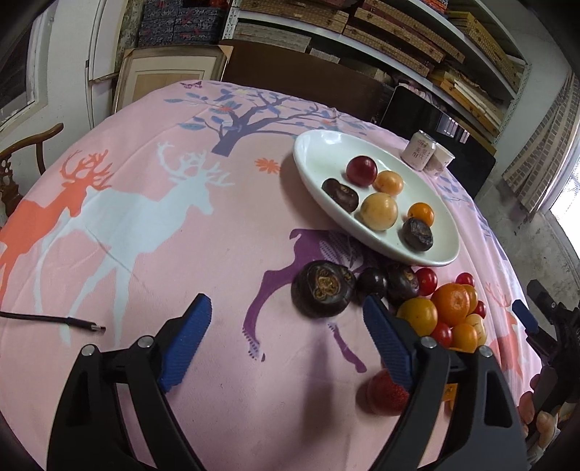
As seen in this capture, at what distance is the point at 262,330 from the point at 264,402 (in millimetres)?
48

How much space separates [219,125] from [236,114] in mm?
64

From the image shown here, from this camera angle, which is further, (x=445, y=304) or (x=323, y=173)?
(x=323, y=173)

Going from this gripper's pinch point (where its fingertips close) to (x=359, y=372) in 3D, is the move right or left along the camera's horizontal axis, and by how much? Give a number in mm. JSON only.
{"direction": "right", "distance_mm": 52}

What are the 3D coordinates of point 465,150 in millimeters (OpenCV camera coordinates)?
(1147, -569, 1002)

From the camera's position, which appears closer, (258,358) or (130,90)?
(258,358)

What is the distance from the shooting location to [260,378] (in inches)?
4.50

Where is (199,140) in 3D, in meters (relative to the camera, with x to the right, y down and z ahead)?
(-0.114, -0.128, 0.256)

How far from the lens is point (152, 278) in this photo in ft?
0.43

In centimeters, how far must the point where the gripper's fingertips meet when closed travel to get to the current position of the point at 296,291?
3.3

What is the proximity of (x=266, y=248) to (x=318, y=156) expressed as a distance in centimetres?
17.0

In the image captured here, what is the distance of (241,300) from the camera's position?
0.14 metres

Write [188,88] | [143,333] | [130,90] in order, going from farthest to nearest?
[130,90]
[188,88]
[143,333]

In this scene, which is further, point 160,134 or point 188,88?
point 188,88

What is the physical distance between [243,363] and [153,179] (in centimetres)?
18.1

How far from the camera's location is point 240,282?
153mm

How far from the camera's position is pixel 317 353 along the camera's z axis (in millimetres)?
135

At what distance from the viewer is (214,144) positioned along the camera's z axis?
261mm

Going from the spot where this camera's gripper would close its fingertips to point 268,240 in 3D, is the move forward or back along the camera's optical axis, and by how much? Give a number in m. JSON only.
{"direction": "forward", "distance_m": 0.055}

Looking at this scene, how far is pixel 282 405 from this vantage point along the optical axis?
0.10m

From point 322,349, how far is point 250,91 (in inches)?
22.46

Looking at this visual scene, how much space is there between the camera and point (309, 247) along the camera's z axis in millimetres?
196

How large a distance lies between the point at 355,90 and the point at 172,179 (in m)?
1.15

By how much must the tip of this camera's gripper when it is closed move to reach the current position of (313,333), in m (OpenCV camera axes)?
(0.019, 0.031, 0.013)

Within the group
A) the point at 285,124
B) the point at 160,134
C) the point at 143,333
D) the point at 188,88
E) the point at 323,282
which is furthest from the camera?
the point at 188,88

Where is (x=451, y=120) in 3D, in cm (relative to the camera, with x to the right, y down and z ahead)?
(95.3, -68.6, 89.0)

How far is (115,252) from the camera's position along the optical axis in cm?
12.8
